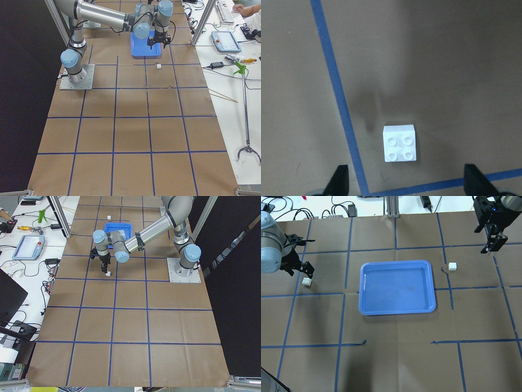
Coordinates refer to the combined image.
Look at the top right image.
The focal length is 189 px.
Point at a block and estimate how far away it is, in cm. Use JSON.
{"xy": [399, 143], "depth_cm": 18.8}
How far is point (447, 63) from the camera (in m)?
0.19
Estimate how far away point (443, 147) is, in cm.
20.8
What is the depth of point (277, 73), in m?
0.20
